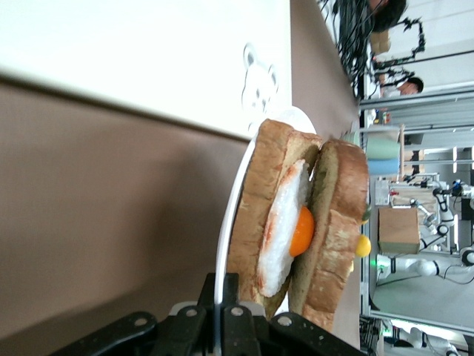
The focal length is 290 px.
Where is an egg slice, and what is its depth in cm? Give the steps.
Location: (275, 259)
Endpoints: (267, 296), (297, 160)
Span in pixels = √((297 - 267)² + (296 - 160)²) = 139 px
Physical span ≈ 8.4 cm
Depth = focal length · physical span / span in pixels = 290 · 8.4 / 139 = 17.5 cm
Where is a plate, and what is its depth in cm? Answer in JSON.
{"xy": [293, 116], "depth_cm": 20.0}
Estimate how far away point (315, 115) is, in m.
0.602
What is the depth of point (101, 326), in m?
0.159
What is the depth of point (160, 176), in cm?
20.2
